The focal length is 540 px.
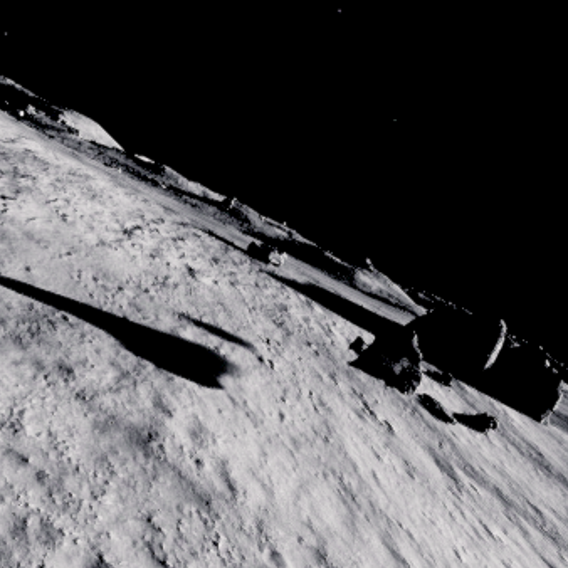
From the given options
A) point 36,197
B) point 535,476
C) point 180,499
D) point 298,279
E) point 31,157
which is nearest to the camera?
point 180,499

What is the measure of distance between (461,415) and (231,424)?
80.3 feet

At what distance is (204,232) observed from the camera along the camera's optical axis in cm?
3875

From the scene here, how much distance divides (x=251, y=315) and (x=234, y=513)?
15.0 metres

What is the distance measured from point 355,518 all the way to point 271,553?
12.5 feet

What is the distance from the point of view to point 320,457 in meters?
15.1

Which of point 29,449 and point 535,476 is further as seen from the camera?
point 535,476

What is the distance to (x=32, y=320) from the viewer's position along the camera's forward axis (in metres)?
13.4

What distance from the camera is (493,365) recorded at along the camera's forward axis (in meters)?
49.3

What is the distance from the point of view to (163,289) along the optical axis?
69.6 feet

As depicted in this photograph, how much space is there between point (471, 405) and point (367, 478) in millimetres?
26934

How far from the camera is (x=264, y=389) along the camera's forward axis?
17.6 m

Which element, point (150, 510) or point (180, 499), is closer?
point (150, 510)

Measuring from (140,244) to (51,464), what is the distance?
16.7 metres

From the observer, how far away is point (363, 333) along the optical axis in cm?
3869

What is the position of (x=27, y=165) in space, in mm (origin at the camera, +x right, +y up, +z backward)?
(-10732, 4817, -26217)

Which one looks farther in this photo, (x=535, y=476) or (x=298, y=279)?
(x=298, y=279)

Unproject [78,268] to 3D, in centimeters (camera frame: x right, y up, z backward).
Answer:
(-623, 31, -1829)

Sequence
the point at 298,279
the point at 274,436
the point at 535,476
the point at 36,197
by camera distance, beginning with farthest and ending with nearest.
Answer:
the point at 298,279
the point at 535,476
the point at 36,197
the point at 274,436

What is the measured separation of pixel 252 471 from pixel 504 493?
16.8 m

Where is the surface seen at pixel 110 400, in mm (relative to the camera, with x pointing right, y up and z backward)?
(-3533, -2535, -11761)

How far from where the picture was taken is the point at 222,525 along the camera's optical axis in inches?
387

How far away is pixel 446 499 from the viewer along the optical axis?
18.0m
